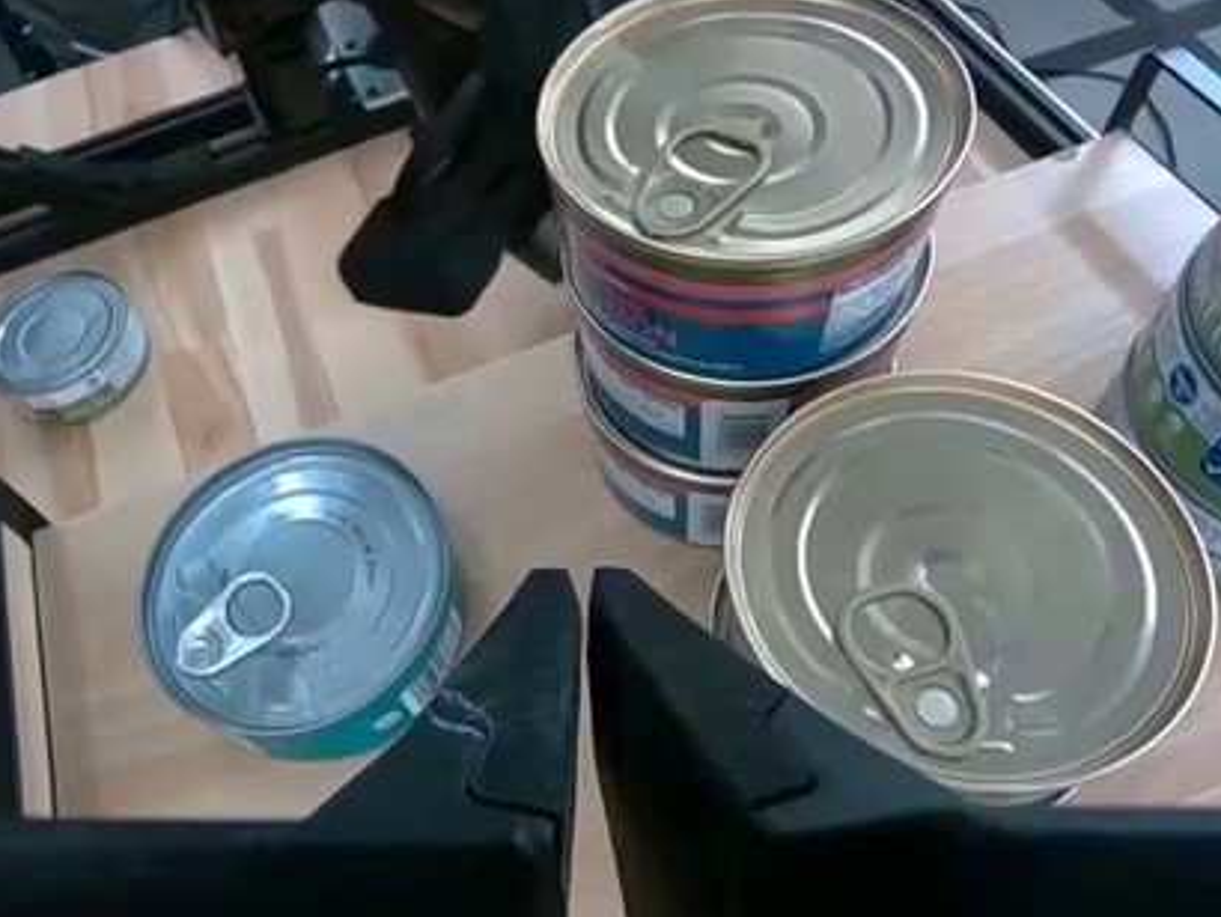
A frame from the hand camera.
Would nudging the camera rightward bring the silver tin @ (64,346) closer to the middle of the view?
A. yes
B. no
B. no
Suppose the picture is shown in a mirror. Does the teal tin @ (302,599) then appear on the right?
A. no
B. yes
B. yes
